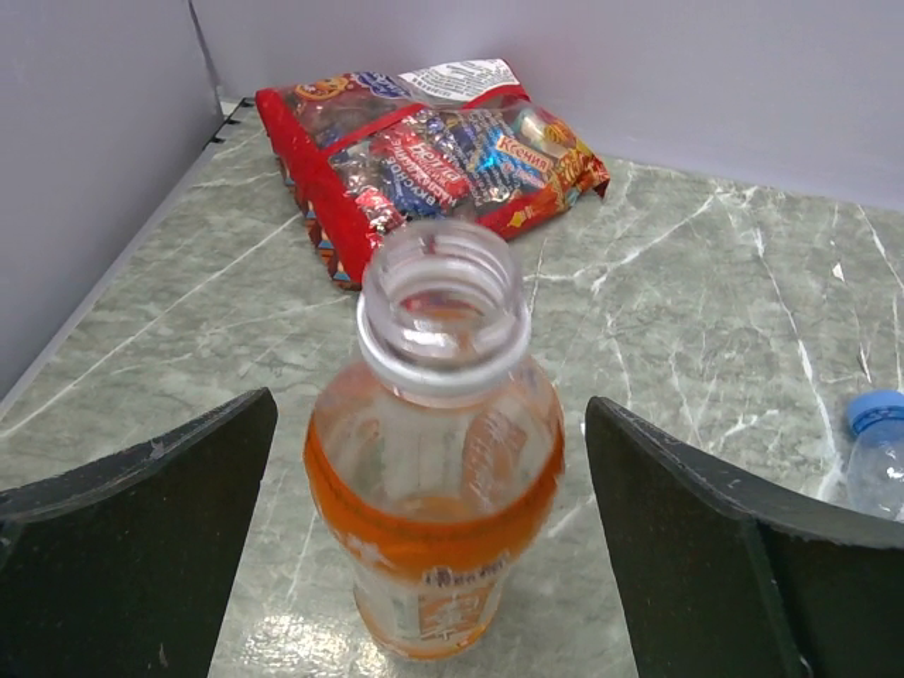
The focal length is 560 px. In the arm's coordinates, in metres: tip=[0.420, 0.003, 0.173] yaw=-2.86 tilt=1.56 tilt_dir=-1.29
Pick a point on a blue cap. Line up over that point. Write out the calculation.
Blue cap: at (877, 406)
Where the gripper would land: (428, 408)
Offset right in the picture ≈ 0.253 m
Offset up in the picture ≈ 0.088 m
Picture right, in the arm's axes = (cos(yaw), sin(yaw)) = (cos(-2.86), sin(-2.86)) = (-0.961, -0.278)
Picture up, in the arm's axes = (-sin(yaw), cos(yaw)) = (0.278, -0.961)
Move = offset right × picture right + offset up × picture up = 0.253 × (-0.961, -0.278) + 0.088 × (0.278, -0.961) = (-0.219, -0.155) m
Goal = tip + move = (0.420, 0.003) + (-0.219, -0.155) = (0.201, -0.152) m
Length of the move = √((-0.219)² + (-0.155)²) = 0.268 m
Lined up already (within 0.02 m)? 0.268 ≥ 0.02, so no
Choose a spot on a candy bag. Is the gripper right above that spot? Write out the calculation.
Candy bag: at (382, 151)
Where the gripper would land: (428, 408)
Offset right in the picture ≈ -0.037 m
Offset up in the picture ≈ 0.253 m
Picture right, in the arm's axes = (cos(yaw), sin(yaw)) = (cos(-2.86), sin(-2.86)) = (-0.961, -0.278)
Picture up, in the arm's axes = (-sin(yaw), cos(yaw)) = (0.278, -0.961)
Move = offset right × picture right + offset up × picture up = -0.037 × (-0.961, -0.278) + 0.253 × (0.278, -0.961) = (0.106, -0.233) m
Goal = tip + move = (0.420, 0.003) + (0.106, -0.233) = (0.526, -0.230) m
Length of the move = √(0.106² + (-0.233)²) = 0.256 m
Lined up (within 0.02 m)? 0.256 ≥ 0.02, so no
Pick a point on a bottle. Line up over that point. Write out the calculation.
Bottle: at (434, 462)
Where the gripper would land: (428, 408)
Offset right in the picture ≈ 0.002 m
Offset up in the picture ≈ -0.027 m
Picture right, in the arm's axes = (cos(yaw), sin(yaw)) = (cos(-2.86), sin(-2.86)) = (-0.961, -0.278)
Picture up, in the arm's axes = (-sin(yaw), cos(yaw)) = (0.278, -0.961)
Move = offset right × picture right + offset up × picture up = 0.002 × (-0.961, -0.278) + (-0.027) × (0.278, -0.961) = (-0.009, 0.025) m
Goal = tip + move = (0.420, 0.003) + (-0.009, 0.025) = (0.411, 0.028) m
Length of the move = √((-0.009)² + 0.025²) = 0.027 m
Lined up already (within 0.02 m)? 0.027 ≥ 0.02, so no
